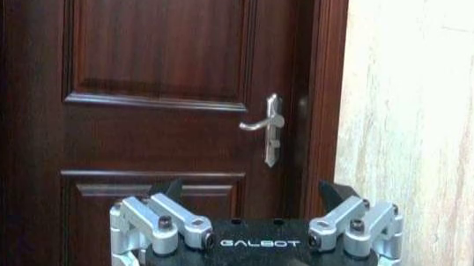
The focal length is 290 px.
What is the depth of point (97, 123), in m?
0.728
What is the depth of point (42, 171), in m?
0.713
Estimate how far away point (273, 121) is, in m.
0.800
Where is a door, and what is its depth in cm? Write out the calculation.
Location: (162, 52)
Edge pixels: (5, 87), (291, 88)
Span in pixels = sqrt((291 - 5)^2 + (88 - 87)^2) = 286 px
Real span ≈ 71.9 cm
Distance from the camera = focal length * real span / span in pixels = 290 * 71.9 / 286 = 72.9 cm
